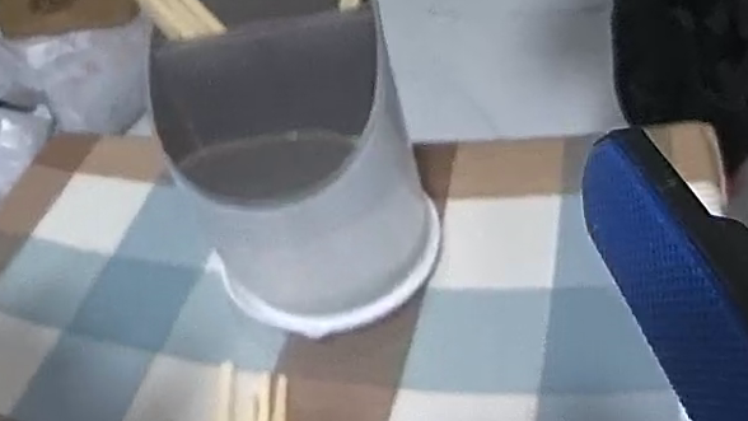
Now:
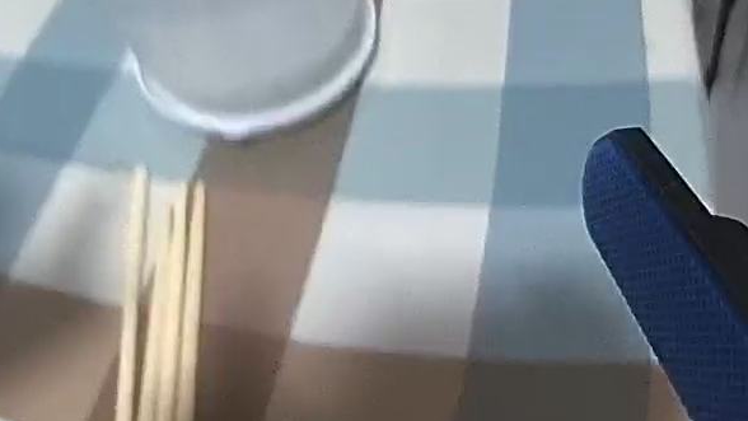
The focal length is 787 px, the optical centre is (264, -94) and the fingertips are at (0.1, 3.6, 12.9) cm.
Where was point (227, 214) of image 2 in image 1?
[307, 403]
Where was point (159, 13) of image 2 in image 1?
[249, 236]
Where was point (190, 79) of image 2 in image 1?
[275, 289]
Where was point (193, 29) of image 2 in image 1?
[280, 251]
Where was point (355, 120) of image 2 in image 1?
[420, 320]
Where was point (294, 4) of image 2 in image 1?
[369, 226]
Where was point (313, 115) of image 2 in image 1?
[383, 316]
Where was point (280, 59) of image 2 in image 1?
[355, 271]
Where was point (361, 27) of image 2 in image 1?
[427, 238]
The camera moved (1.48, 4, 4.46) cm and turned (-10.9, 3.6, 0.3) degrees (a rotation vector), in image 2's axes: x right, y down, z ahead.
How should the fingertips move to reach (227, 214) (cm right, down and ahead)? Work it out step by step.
Same point in image 1: (307, 403)
Lens distortion: too large to triangulate
Depth ~ 30.6 cm
Right of the camera ~ -1.5 cm
Down from the camera ~ 12.6 cm
Offset = (right, down, depth) - fingertips = (-1.5, 12.6, 30.6) - (0.1, 3.6, 12.9) = (-1.6, 9.0, 17.7) cm
Is that point where the fingertips would close? no
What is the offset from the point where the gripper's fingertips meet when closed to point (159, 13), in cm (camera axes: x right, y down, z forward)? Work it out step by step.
Same point in image 1: (249, 236)
Lens distortion: too large to triangulate
Depth ~ 29.5 cm
Right of the camera = (x - centre x) * depth / focal length = (159 - 264) * 29.5 / 787 = -3.9 cm
Down from the camera = (y - centre y) * depth / focal length = (13 - (-94)) * 29.5 / 787 = 4.0 cm
Offset = (right, down, depth) - fingertips = (-3.9, 4.0, 29.5) - (0.1, 3.6, 12.9) = (-4.0, 0.4, 16.6) cm
Is that point where the fingertips would close? no
